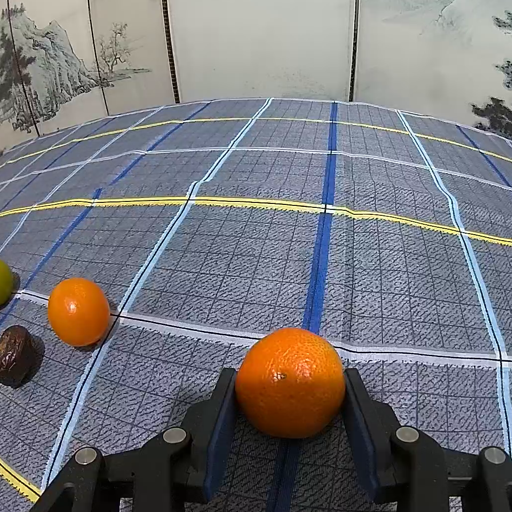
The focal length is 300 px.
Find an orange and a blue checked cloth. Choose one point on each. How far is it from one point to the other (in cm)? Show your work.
Orange: at (290, 382), depth ≈ 9.5 cm
Blue checked cloth: at (340, 260), depth ≈ 17.4 cm
Difference across the image ≈ 5.7 cm
Depth difference = 17.4 - 9.5 = 7.9 cm
Total distance = sqrt(difference across the image^2 + depth difference^2) = sqrt(5.7^2 + 7.9^2) = 9.7 cm
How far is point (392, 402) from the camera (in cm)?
12.0
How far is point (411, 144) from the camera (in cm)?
30.4
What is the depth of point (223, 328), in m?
0.146
